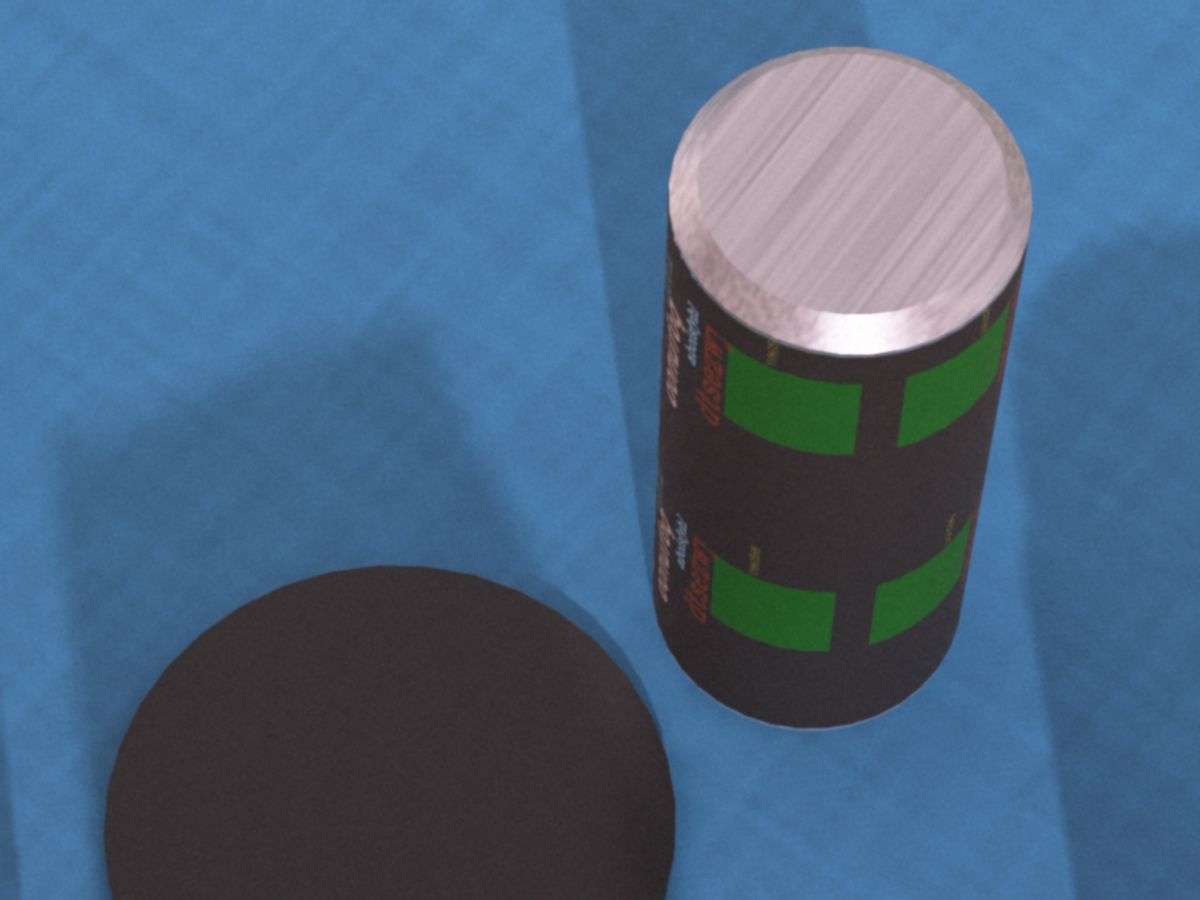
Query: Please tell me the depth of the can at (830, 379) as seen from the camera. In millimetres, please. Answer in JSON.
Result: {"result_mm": 608}
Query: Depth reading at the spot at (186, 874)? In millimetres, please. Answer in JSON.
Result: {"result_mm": 697}
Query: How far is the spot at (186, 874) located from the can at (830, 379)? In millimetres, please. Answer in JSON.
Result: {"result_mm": 158}
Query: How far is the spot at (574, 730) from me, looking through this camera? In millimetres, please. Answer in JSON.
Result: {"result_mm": 711}
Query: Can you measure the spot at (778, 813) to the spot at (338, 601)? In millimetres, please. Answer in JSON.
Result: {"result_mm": 84}
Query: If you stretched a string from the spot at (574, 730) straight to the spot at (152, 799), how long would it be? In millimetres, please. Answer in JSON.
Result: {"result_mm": 72}
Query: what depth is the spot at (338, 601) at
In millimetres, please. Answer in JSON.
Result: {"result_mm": 722}
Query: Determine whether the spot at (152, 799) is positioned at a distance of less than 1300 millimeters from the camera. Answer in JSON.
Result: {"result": true}
